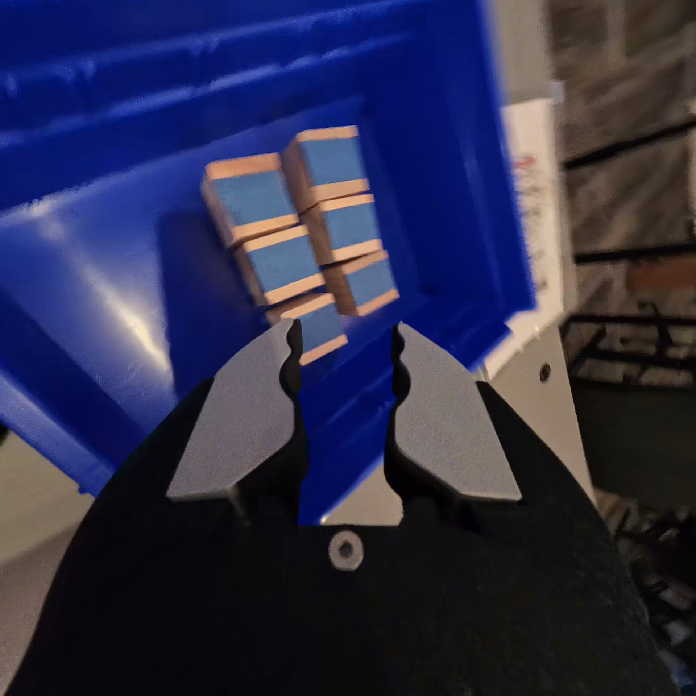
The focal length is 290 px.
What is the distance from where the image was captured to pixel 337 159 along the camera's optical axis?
0.189 m

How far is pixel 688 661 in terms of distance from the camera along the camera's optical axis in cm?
310.6

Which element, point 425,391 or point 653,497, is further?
point 653,497

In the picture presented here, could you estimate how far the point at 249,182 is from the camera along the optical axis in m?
0.165

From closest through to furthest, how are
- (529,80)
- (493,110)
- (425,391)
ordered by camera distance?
1. (425,391)
2. (493,110)
3. (529,80)

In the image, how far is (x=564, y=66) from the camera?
149.0cm

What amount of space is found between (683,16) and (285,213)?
387.2cm

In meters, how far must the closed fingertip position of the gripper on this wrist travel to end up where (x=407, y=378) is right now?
0.056

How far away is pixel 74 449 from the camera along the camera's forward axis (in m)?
0.138

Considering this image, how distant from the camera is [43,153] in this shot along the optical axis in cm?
12.6

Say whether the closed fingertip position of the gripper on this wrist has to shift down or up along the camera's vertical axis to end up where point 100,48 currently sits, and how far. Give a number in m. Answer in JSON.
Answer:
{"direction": "up", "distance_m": 0.091}

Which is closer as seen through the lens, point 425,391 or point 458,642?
point 458,642

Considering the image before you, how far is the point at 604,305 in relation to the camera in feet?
6.990

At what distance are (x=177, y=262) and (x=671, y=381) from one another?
4231 mm

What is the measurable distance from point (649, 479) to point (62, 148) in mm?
1217

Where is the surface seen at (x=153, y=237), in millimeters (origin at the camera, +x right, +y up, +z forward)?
(-120, 68, 180)

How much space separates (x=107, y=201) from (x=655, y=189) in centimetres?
351.9

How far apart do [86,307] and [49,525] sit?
13.4cm

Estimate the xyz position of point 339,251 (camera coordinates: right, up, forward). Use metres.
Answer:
(-0.006, 0.066, 0.200)

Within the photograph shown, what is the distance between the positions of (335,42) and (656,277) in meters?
2.946

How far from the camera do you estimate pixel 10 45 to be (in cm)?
8.5

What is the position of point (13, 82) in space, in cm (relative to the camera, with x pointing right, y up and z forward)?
(-10.8, 8.6, 9.4)

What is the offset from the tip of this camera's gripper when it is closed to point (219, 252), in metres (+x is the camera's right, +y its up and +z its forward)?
(-0.087, 0.055, 0.056)

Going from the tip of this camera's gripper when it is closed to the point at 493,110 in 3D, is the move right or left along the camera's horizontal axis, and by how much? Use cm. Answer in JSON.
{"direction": "right", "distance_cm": 8.5}

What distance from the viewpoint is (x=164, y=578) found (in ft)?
0.147

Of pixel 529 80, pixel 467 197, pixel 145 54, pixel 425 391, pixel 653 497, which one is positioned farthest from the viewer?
pixel 653 497

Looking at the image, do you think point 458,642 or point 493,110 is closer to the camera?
point 458,642
